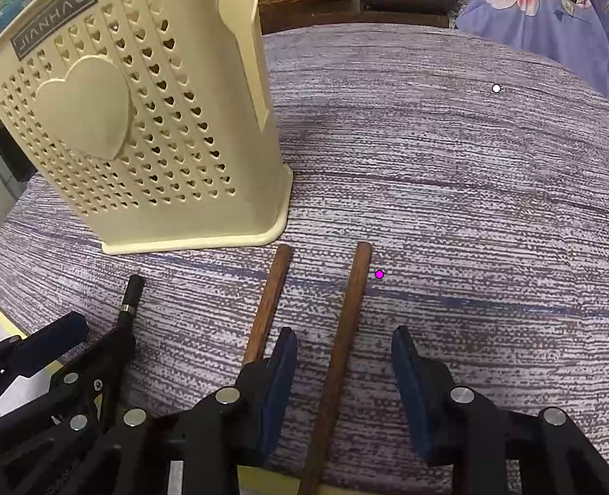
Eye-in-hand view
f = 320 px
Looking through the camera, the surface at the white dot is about 23.3 cm away.
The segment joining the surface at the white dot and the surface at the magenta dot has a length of 23.6 cm.
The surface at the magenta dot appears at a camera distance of 14.3 cm.
